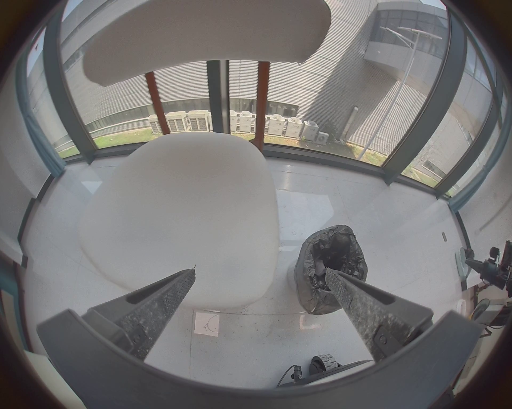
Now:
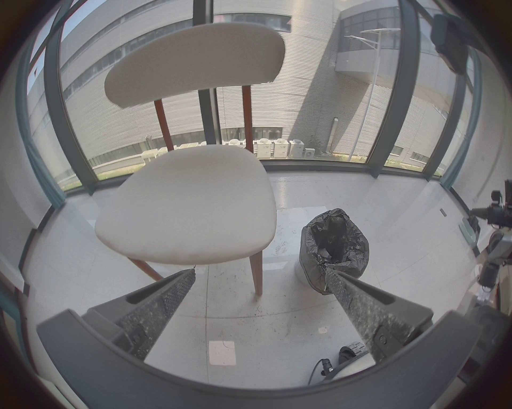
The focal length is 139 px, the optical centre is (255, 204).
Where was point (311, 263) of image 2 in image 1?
[304, 285]
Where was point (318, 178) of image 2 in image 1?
[329, 174]
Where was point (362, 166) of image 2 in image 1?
[376, 169]
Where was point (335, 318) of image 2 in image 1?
[316, 326]
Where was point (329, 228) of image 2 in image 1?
[332, 246]
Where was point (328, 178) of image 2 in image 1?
[340, 176]
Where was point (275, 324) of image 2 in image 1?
[258, 324]
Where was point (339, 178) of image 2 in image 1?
[351, 177]
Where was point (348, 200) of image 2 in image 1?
[356, 204]
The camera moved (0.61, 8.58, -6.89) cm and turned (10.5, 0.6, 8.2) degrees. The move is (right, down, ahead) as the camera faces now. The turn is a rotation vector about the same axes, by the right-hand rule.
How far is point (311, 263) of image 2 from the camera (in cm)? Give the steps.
Match in image 1: (304, 285)
Lens distortion: too large to triangulate
Depth by eye ≈ 34.3 cm
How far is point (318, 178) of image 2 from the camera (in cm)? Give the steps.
Match in image 1: (329, 174)
Lens distortion: too large to triangulate
Depth by eye ≈ 103.7 cm
